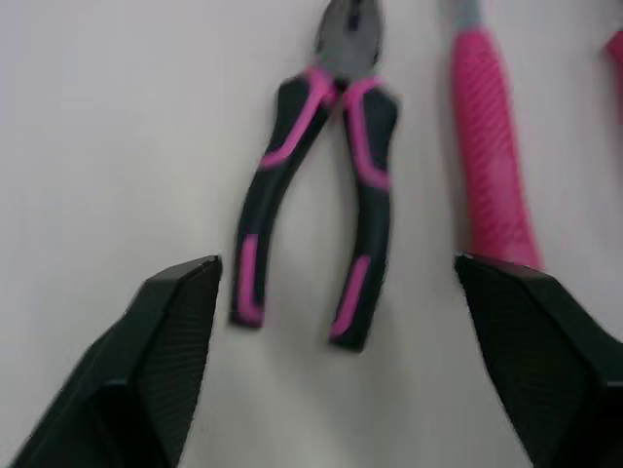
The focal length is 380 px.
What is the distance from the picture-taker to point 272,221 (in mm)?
138

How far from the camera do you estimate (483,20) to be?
15.8 cm

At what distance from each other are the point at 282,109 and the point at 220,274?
0.070 m

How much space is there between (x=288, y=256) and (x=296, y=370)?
1.62 inches

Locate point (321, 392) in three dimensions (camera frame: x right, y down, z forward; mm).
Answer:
(5, 53, 134)

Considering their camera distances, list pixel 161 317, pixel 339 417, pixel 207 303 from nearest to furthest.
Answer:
1. pixel 161 317
2. pixel 207 303
3. pixel 339 417

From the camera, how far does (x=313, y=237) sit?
14.9 centimetres

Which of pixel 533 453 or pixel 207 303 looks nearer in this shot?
pixel 533 453

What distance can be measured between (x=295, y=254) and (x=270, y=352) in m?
0.037

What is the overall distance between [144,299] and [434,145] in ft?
0.423

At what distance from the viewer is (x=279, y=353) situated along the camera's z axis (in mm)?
138

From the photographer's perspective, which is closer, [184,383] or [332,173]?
[184,383]

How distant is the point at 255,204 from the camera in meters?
0.137

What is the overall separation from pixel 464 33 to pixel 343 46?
5.1 cm

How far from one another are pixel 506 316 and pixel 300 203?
92 mm

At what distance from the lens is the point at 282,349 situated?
138 mm

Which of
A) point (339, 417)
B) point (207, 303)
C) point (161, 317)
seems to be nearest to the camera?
point (161, 317)

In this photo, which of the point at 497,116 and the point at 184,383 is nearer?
the point at 184,383

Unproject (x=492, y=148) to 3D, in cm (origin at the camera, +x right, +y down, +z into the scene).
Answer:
(6.8, -3.3, 13.9)

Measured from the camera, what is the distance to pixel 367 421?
130mm

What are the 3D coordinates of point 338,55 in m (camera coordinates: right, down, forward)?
(0.012, -0.072, 0.148)

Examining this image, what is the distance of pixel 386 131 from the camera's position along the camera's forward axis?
138 mm

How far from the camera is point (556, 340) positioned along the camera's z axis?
63 millimetres
